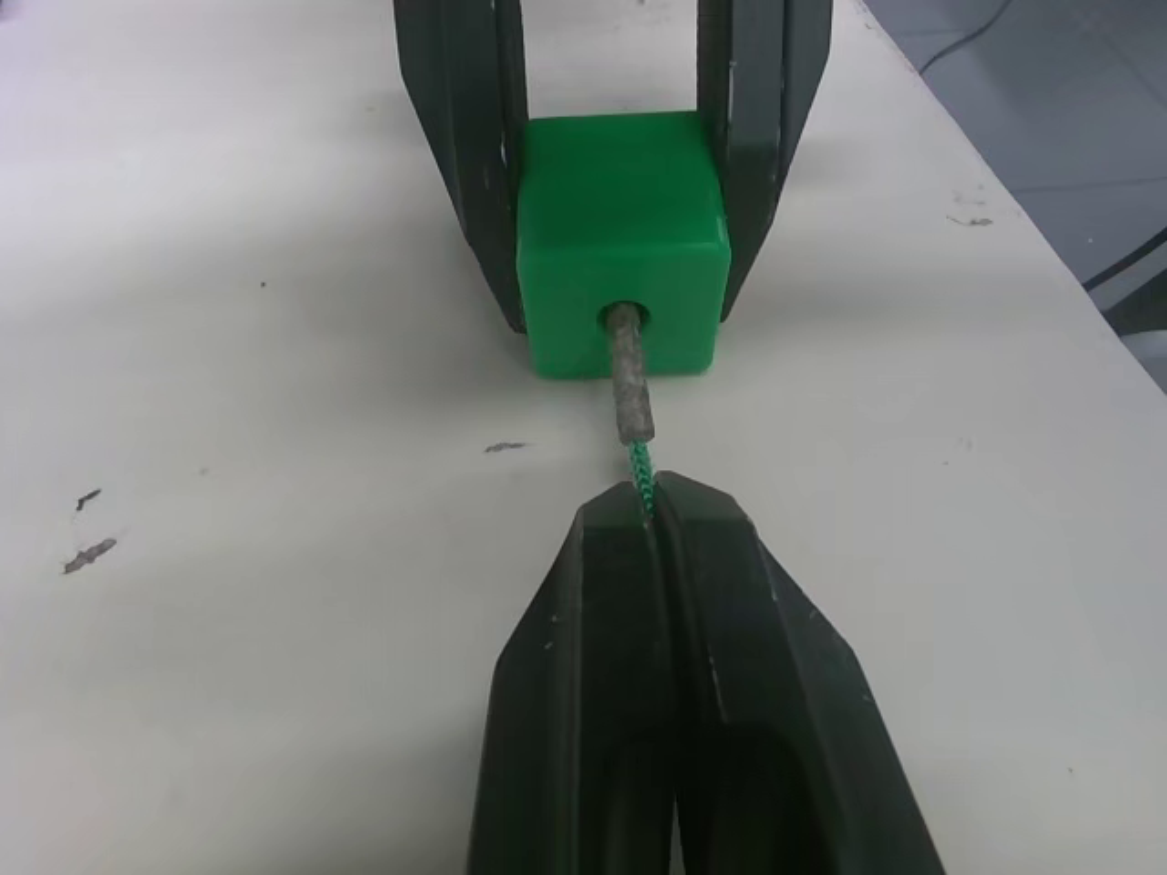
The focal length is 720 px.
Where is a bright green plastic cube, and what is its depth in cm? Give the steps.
Position in the image: (622, 214)
Edges: (519, 249), (729, 241)
Span in pixels = √((729 - 519)² + (249 - 241)²) = 210 px
Actual span ≈ 2.8 cm
Depth = focal length × actual span / span in pixels = 720 × 2.8 / 210 = 9.6 cm
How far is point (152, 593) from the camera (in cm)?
10.1
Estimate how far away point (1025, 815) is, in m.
0.08
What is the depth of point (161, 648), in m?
0.10
